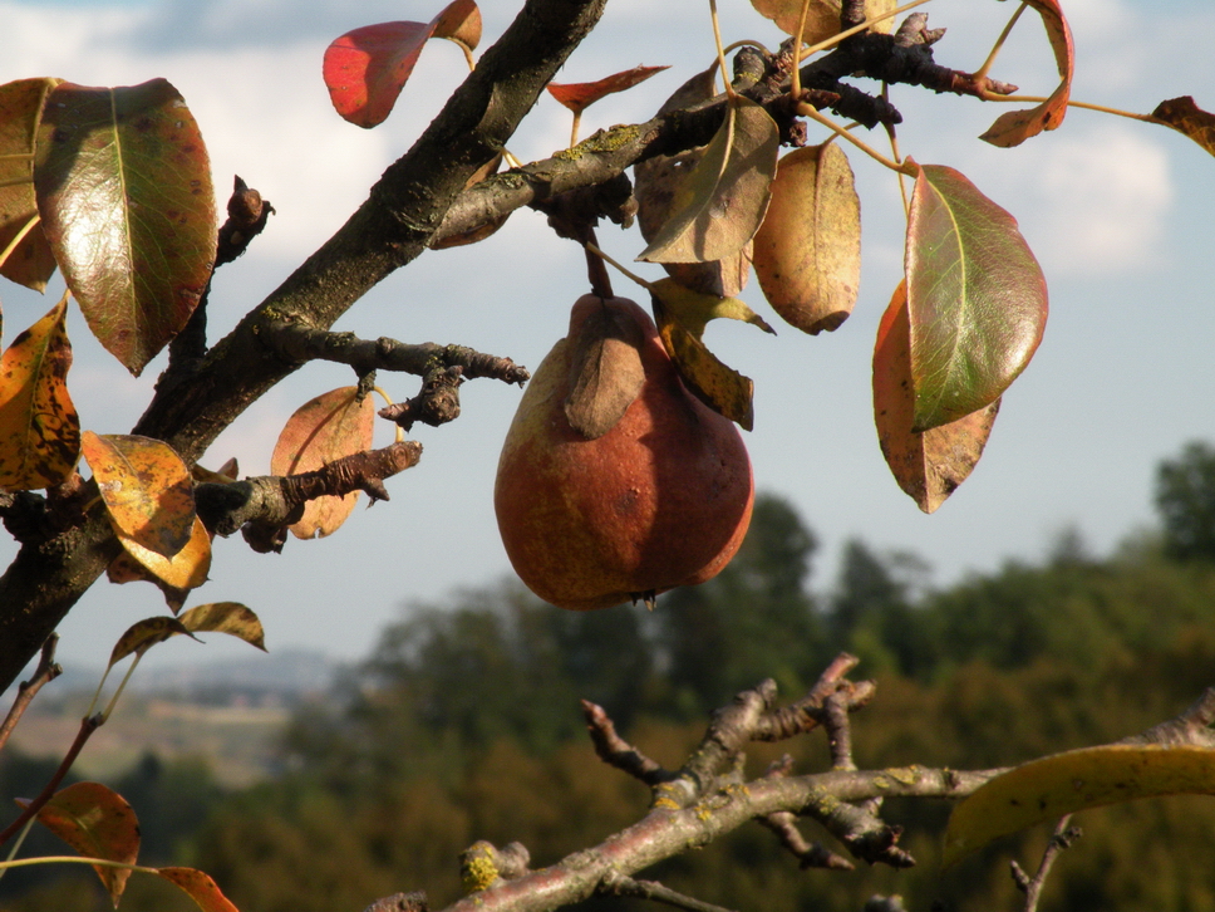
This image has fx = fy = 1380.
Q: The leaf near <127, 210> — depth (m)?
A: 0.327 m.
Q: How far off is the red leaf near <600, 87> from the pear near <616, 469> (m)?
A: Estimated: 0.126 m.
Q: Quick one: depth of the pear near <616, 469> (m)?
A: Depth: 0.387 m.
Q: Give the 3D distance separating the curled dry leaf near <896, 410> and the leaf near <127, 210>. Answer in m.
A: Straight line: 0.201 m.
Q: Tell me the distance between the surface at <967, 221> and the surface at <370, 228>. Answer in m.
A: I get 0.159 m.
Q: the camera and the curled dry leaf near <896, 410> more than 0.16 m apart? Answer yes or no.
A: Yes.
Q: I'm checking: the red leaf near <600, 87> further than 0.2 m from the camera? Answer yes or no.
A: Yes.
